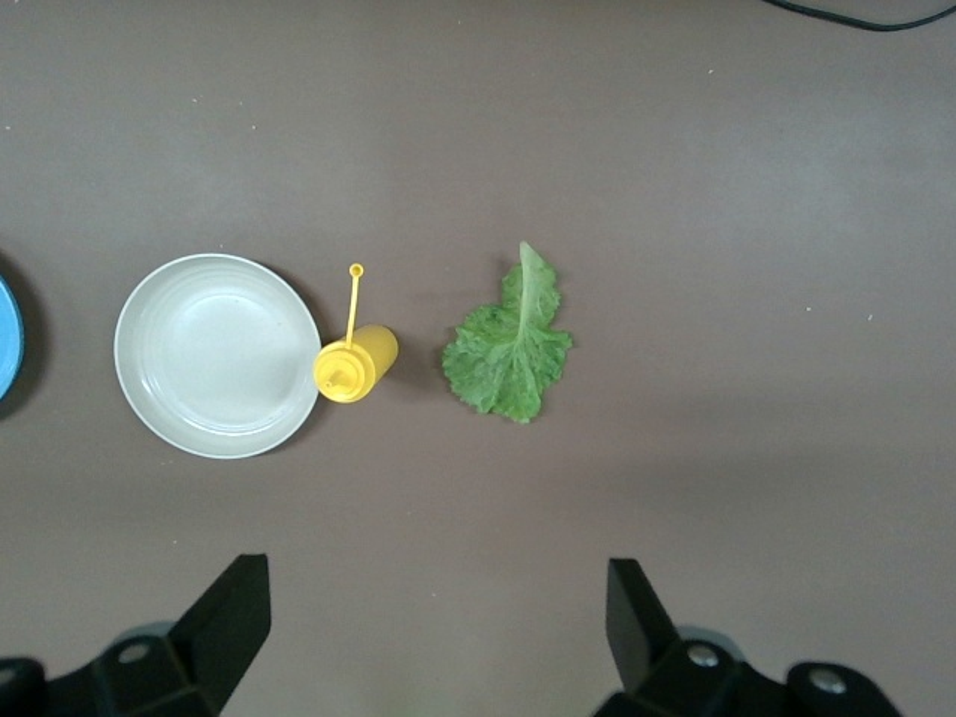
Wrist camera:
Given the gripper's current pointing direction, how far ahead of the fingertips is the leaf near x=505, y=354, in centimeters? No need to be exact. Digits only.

39

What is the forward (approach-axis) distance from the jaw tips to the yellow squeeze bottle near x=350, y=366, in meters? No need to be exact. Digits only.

0.26

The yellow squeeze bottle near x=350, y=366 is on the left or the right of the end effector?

left

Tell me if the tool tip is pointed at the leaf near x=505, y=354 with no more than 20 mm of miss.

no

